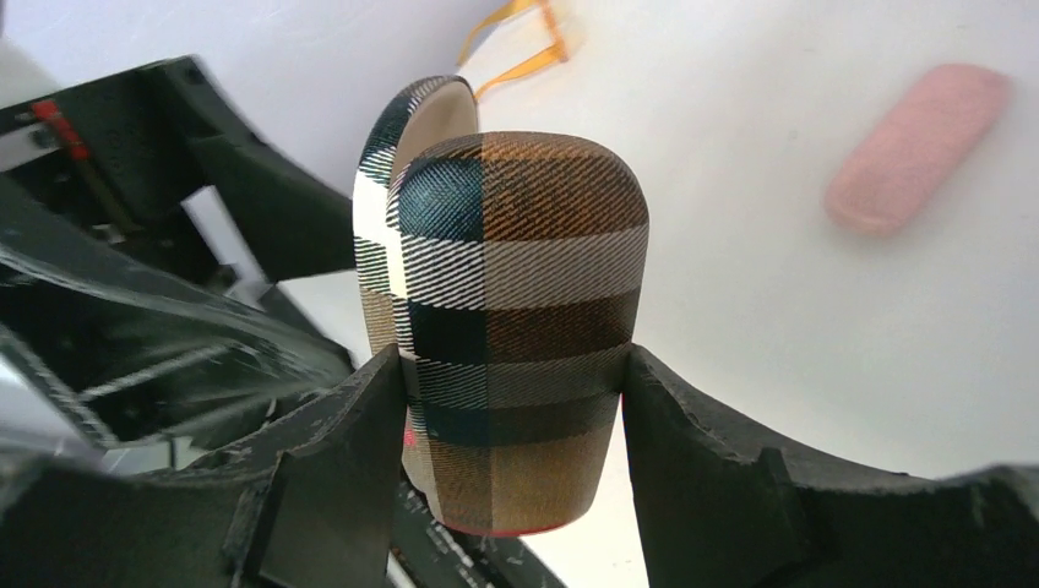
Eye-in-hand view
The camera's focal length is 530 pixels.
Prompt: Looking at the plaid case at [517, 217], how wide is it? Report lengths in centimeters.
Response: That'd be about 5.7 cm.

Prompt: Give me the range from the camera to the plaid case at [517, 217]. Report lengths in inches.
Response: 4.1 in.

